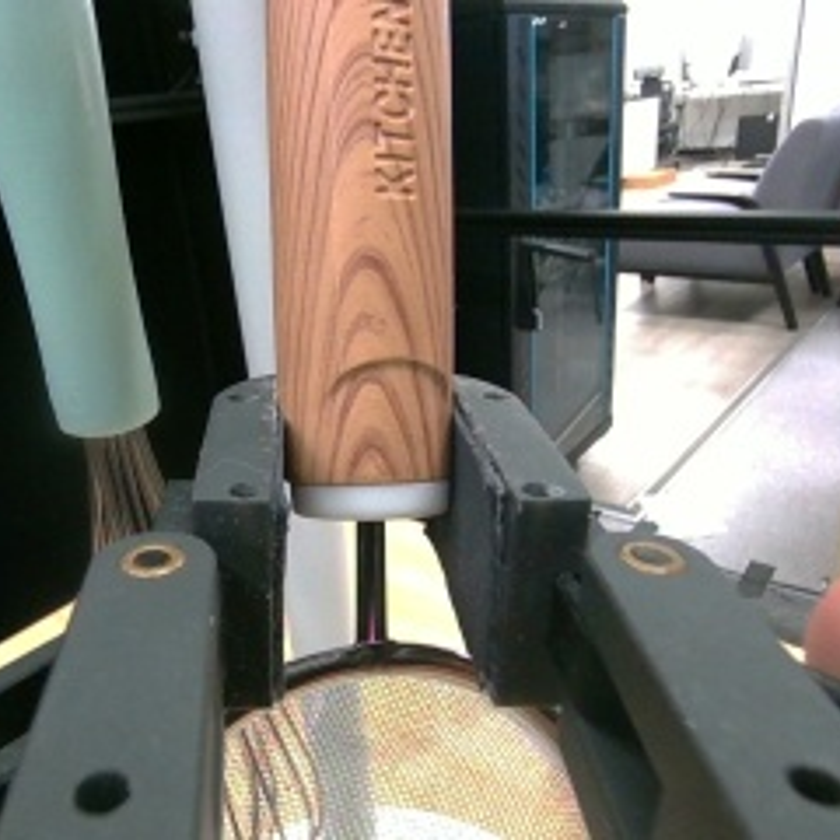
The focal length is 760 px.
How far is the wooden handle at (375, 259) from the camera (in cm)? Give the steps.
True size ≈ 2.3 cm
Edge pixels: (274, 261), (452, 258)
Size in the image = √((452 − 274)² + (261 − 258)²) = 178 px
Distance from the camera = focal length × true size ÷ size in the image = 760 × 2.3 ÷ 178 = 9.8 cm
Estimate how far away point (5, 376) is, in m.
1.20
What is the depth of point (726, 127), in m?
4.19
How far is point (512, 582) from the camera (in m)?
0.08
